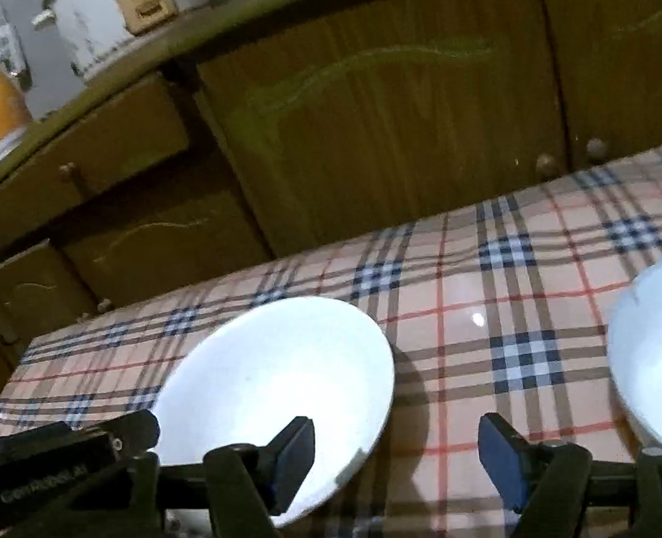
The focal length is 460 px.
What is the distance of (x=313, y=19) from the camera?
413mm

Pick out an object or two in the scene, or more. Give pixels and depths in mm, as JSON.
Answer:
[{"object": "rice cooker", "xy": [127, 1], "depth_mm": 573}]

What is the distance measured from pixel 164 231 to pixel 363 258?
0.359 meters

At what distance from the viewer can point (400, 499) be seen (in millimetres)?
209

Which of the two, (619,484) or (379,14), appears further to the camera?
(379,14)

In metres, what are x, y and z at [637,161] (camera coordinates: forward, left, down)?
(0.369, -0.295, -0.115)

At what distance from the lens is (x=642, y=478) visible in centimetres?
6.3

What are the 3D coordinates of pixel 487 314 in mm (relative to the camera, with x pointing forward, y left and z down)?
(279, -99, 28)

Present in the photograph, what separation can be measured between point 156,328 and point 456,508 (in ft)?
1.120

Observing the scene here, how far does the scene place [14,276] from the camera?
0.758m

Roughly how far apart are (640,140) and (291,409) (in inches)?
17.07

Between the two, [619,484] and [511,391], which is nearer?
[619,484]

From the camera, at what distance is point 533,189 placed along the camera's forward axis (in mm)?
419

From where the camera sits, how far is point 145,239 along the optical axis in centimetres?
64.1

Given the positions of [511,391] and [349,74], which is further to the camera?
[349,74]

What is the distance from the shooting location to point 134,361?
40.6 cm

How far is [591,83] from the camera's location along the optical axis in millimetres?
378

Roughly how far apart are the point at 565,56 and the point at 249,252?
453 millimetres
